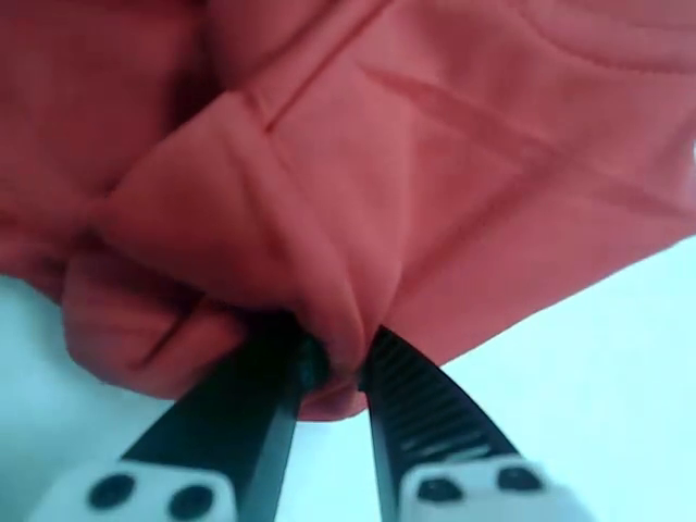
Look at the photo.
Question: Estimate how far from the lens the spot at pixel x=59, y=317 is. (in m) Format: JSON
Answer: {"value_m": 0.128}

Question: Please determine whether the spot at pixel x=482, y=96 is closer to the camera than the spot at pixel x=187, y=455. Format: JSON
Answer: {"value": false}

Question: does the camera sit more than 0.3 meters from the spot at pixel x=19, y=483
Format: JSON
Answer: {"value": false}

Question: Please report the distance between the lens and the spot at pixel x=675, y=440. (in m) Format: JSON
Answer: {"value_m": 0.141}

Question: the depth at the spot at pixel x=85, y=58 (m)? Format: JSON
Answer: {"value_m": 0.125}

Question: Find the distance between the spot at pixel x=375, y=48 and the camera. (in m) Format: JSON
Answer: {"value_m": 0.131}

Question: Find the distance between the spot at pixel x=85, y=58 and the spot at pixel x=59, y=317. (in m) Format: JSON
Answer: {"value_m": 0.067}

